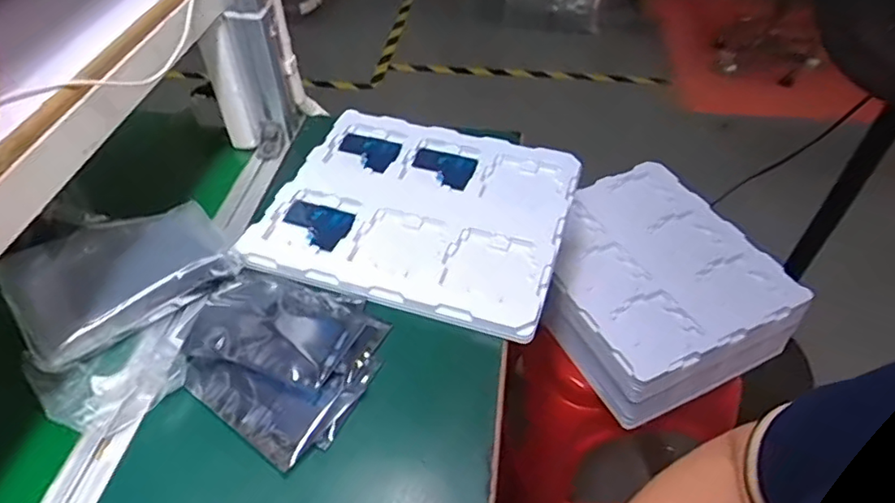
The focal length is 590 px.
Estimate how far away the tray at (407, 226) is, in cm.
67.4
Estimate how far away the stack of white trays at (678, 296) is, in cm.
85.6
